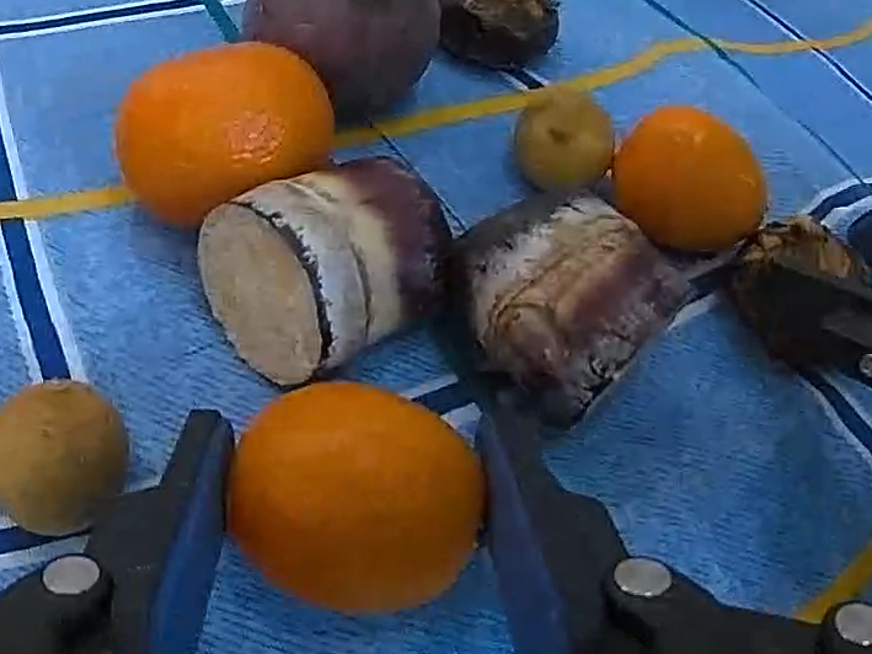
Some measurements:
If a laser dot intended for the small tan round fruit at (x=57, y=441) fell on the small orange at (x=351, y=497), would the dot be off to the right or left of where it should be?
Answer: right
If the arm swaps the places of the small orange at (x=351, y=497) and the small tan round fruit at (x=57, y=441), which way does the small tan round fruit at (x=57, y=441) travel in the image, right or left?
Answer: right
